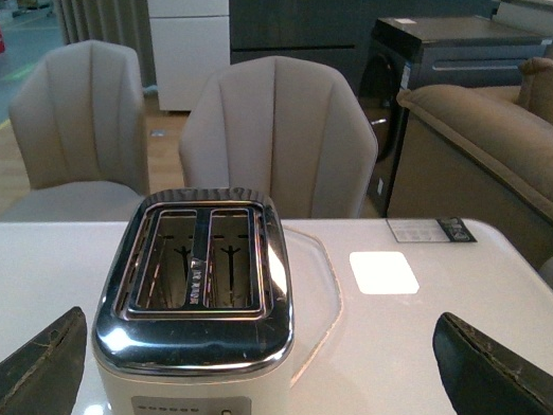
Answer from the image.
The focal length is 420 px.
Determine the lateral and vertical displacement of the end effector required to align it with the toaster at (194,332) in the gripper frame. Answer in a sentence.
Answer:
Shift 30mm to the left and 140mm down.
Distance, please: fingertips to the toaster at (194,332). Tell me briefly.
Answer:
About 203mm straight-line.
